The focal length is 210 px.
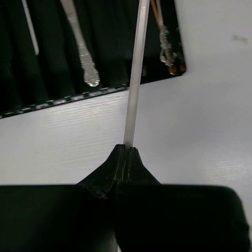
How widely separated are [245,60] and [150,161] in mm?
232

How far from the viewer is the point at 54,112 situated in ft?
1.174

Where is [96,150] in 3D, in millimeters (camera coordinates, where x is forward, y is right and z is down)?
(365, -51, 43)

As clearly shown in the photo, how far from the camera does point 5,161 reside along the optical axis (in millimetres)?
376

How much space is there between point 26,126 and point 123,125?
0.169 meters

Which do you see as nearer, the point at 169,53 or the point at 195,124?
the point at 169,53

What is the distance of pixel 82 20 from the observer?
12.87 inches

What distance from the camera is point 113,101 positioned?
0.350 m

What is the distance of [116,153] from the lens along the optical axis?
4.95 inches

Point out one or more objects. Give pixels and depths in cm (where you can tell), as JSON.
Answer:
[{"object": "tray", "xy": [62, 98], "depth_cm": 30.3}, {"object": "silver utensil", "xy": [84, 52], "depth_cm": 33.2}, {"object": "thin pale stick", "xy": [134, 78]}, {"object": "copper utensil", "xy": [166, 50], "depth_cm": 32.7}]

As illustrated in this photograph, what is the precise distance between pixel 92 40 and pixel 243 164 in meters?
0.336

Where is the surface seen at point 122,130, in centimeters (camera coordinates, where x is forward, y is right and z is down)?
(35.8, -0.5, 0.9)

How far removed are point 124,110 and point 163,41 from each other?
12.8 cm

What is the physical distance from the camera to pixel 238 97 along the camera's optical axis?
0.340 metres

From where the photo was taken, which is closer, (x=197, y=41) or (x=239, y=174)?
(x=197, y=41)

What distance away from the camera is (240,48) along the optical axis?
1.073 feet

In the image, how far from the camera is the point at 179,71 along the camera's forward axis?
314 millimetres
